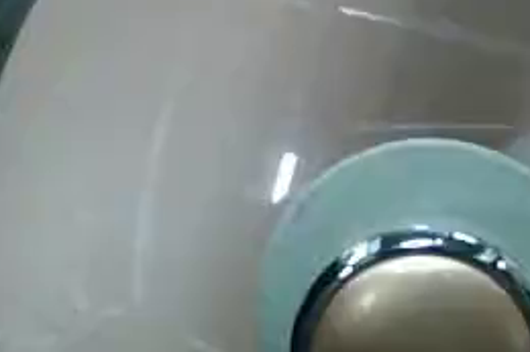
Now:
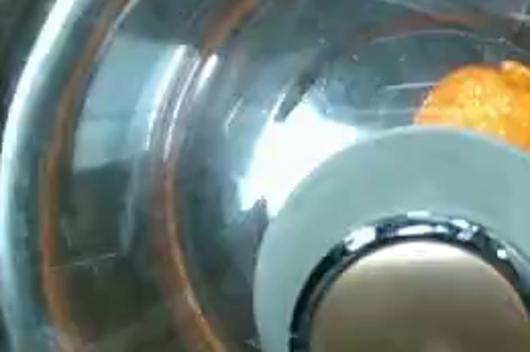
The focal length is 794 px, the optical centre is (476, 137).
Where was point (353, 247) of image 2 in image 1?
moved
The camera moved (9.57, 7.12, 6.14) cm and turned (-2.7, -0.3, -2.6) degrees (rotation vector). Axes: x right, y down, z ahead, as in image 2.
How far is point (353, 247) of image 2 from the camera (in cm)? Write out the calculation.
In image 1: it moved, so can't triangulate
Depth ≈ 13.2 cm
